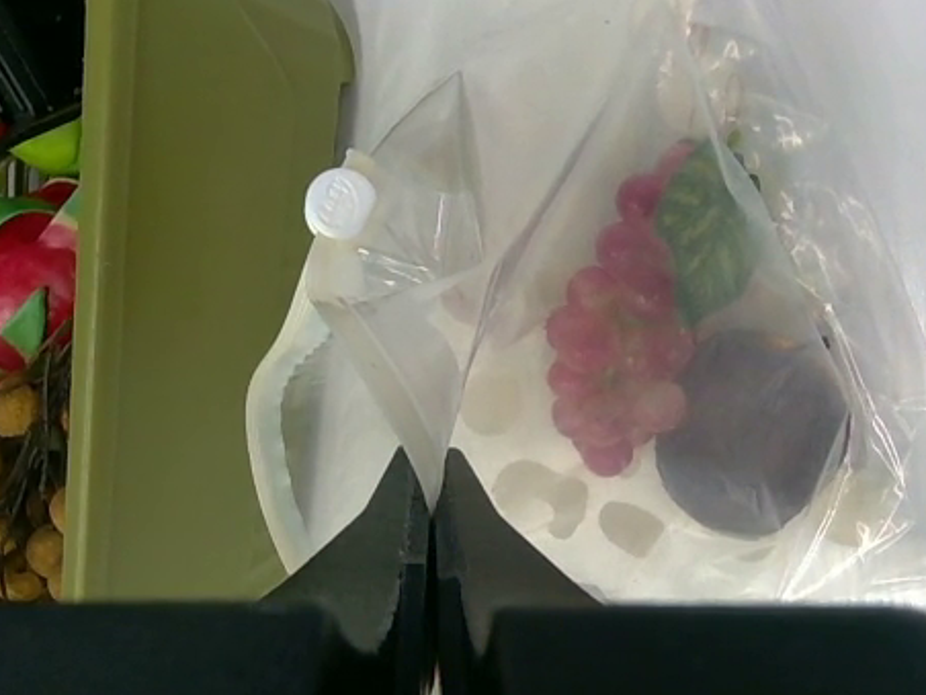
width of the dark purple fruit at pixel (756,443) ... 5.5 centimetres
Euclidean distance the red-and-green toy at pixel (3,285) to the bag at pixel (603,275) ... 24.6 centimetres
